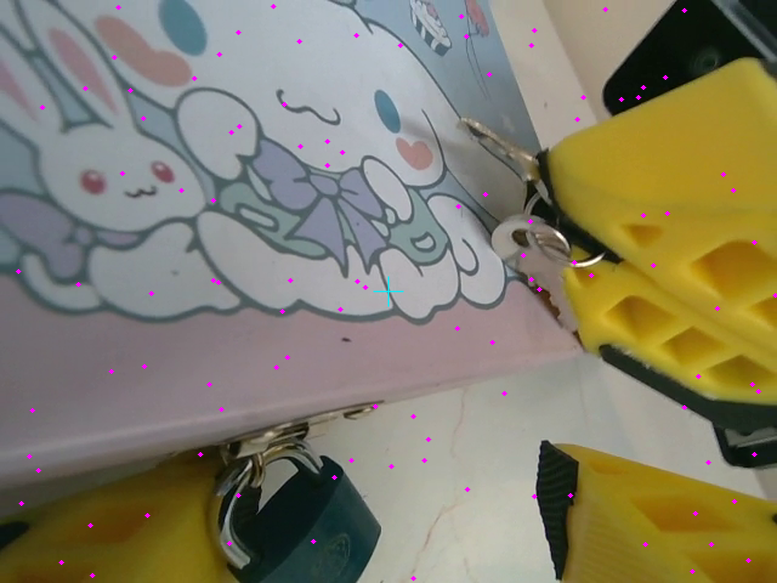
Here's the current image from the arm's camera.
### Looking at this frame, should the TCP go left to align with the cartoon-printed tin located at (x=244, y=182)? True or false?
True

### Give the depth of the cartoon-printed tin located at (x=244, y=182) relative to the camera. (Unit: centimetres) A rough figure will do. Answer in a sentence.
From where the picture was taken, the cartoon-printed tin located at (x=244, y=182) is about 5 centimetres away.

